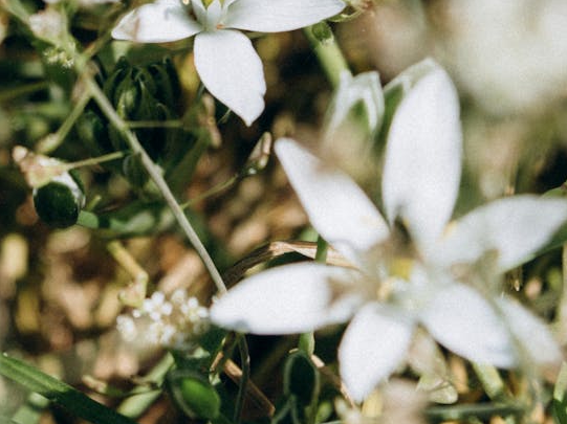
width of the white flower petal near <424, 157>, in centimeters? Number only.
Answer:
0.8
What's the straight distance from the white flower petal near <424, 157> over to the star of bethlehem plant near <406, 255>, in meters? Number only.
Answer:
0.013
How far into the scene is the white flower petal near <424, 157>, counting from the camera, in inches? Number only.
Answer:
7.2
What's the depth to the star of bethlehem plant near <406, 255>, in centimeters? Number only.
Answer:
18.7
